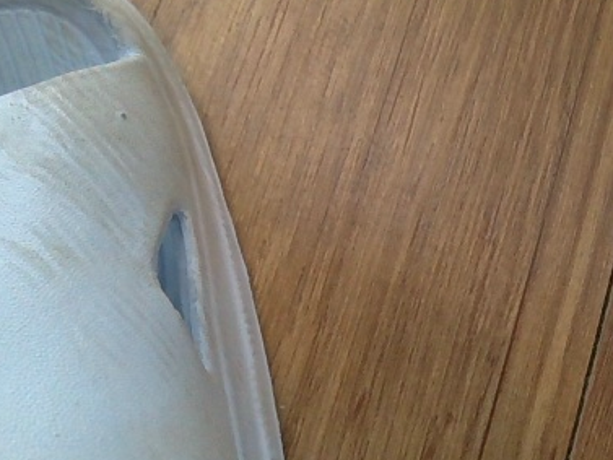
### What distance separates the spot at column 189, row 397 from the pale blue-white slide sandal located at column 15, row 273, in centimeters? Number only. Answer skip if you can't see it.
2.9

